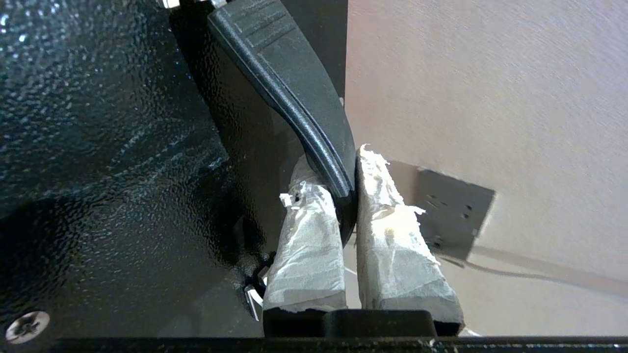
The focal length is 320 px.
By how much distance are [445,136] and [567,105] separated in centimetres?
11.4

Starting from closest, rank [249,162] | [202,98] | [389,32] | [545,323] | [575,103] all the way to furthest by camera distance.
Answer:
[202,98]
[249,162]
[575,103]
[389,32]
[545,323]

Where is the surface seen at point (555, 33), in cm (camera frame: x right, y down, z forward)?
(18.5, -11.2, 24.1)

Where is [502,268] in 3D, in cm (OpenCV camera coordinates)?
(26.1, 12.7, 43.7)

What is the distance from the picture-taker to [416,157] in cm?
39.7

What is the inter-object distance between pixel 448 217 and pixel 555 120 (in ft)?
0.62

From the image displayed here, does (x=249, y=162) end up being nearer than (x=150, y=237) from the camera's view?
No

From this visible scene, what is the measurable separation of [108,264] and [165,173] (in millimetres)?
35

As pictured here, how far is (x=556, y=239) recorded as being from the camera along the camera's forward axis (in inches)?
14.06

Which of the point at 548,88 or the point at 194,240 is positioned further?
the point at 548,88

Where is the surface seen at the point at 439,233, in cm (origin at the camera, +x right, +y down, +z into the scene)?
(18.3, 8.3, 46.5)

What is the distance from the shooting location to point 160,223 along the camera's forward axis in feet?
0.37

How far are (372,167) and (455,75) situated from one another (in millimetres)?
241

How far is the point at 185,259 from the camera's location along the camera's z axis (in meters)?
0.13

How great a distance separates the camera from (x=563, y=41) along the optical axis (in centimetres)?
24.1

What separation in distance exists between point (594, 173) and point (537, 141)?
5.6cm

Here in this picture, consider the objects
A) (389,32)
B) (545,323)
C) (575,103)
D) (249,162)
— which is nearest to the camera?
(249,162)

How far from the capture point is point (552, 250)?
1.215ft

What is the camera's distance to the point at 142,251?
11.1 cm

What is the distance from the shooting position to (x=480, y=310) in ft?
1.75

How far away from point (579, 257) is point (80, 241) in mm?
461

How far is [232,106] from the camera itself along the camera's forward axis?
0.405 ft

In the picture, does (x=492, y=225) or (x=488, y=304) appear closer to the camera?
(x=492, y=225)
